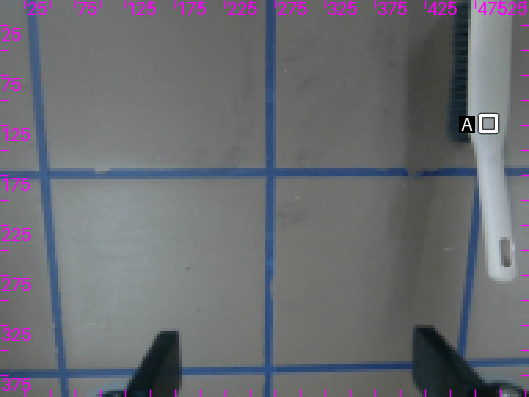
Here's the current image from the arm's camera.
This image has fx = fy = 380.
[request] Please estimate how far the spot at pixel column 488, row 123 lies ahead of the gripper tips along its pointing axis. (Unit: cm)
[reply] Close to 21.8 centimetres.
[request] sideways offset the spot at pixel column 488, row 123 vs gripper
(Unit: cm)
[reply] 20.1 centimetres to the right to line up with the spot at pixel column 488, row 123.
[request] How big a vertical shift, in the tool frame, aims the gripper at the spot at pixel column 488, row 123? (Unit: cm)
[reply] Estimate: 11.1 centimetres up.
